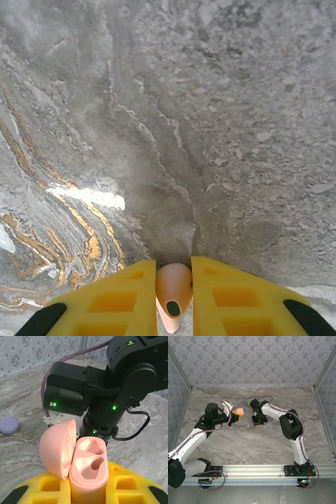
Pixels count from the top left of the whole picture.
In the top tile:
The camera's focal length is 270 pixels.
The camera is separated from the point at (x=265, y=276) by 0.091 m.
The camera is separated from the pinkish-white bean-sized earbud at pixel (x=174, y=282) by 0.087 m.
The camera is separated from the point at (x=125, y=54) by 0.070 m.
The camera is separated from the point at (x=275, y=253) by 0.087 m.
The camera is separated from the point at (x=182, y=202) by 0.085 m.
